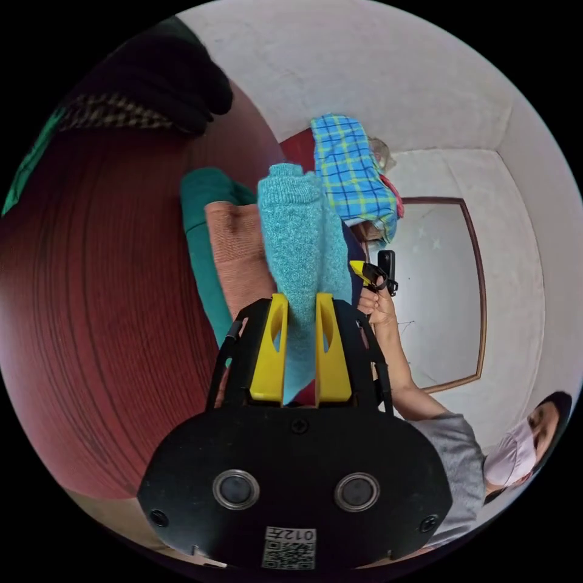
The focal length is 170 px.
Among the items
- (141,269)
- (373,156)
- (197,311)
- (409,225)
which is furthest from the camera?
(409,225)

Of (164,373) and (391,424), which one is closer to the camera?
(391,424)

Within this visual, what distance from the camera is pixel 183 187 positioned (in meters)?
0.208

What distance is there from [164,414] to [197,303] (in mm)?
183

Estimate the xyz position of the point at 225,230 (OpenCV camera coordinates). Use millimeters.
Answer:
(-88, -87, 204)

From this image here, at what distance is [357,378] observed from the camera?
0.221 feet

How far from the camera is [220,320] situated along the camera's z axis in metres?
0.236

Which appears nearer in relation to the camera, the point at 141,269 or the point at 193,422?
the point at 193,422

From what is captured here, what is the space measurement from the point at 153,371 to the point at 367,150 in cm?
146.7

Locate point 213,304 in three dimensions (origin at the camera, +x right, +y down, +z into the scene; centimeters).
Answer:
(-11.6, 1.1, 23.4)

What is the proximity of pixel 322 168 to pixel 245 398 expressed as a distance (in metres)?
1.306

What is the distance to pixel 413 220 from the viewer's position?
1.224m

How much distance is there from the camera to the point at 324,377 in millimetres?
69

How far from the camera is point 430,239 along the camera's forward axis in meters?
1.182

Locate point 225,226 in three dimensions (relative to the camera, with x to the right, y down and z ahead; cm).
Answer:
(-8.9, -9.2, 20.3)

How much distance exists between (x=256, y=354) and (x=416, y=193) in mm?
1856

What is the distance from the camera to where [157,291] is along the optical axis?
0.639ft

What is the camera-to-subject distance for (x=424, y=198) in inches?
44.67

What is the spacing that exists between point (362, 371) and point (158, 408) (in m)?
0.269

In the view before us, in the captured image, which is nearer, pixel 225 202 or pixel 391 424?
pixel 391 424

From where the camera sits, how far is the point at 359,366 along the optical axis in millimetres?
72

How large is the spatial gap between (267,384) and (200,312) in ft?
0.781

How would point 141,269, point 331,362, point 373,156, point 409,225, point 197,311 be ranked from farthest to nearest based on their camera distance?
point 409,225 → point 373,156 → point 197,311 → point 141,269 → point 331,362
